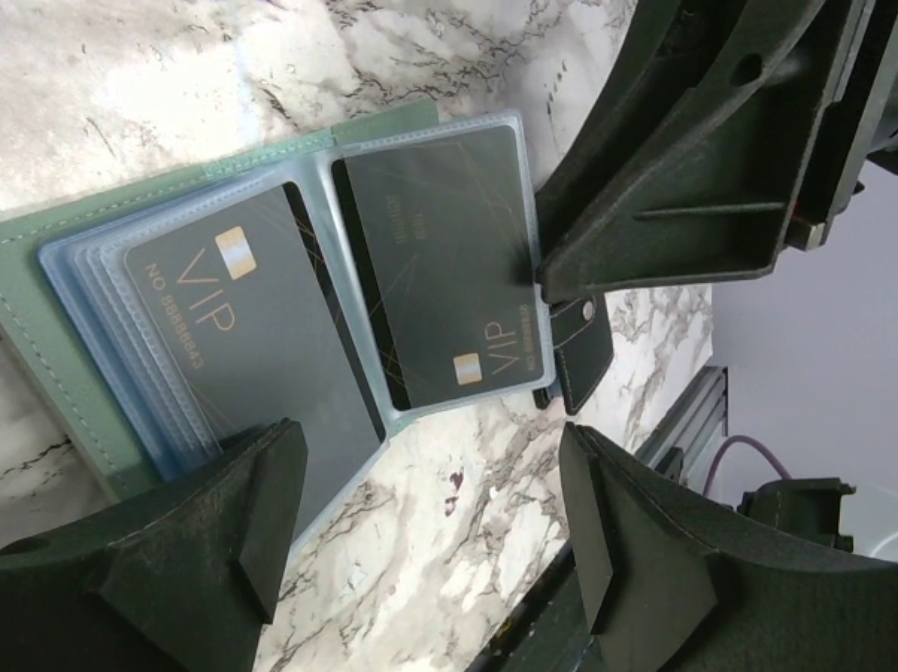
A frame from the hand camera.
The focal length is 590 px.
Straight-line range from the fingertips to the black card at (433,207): 7.0 cm.
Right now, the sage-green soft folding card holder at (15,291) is 9.3 cm from the gripper tips.
